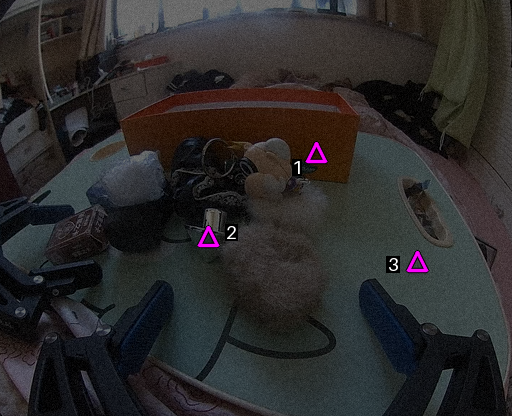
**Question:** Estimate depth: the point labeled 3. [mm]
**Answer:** 143

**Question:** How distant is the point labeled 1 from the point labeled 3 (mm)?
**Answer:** 138

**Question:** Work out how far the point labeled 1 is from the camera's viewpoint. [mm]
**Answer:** 208

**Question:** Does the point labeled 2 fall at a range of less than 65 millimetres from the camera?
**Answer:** No.

